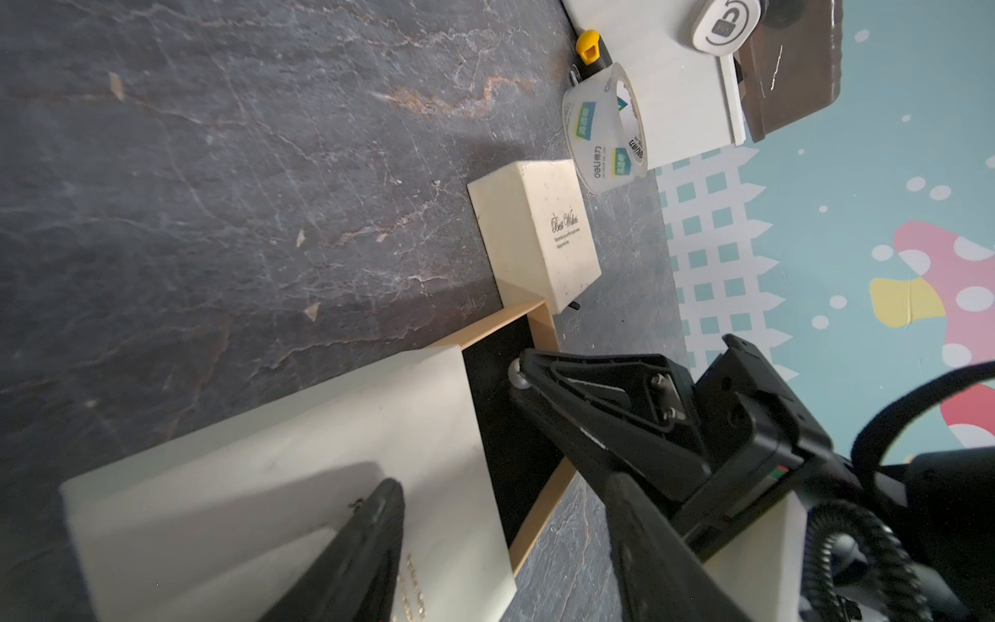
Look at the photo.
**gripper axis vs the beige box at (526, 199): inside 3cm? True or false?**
False.

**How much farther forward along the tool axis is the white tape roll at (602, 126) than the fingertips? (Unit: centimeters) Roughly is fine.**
28cm.

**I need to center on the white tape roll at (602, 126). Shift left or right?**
Right.

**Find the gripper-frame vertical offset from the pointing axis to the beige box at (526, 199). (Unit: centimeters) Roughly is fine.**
Up: 5cm.

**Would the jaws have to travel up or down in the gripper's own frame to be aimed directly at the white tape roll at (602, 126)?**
Up.

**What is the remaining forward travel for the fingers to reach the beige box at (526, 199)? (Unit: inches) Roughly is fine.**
5in.

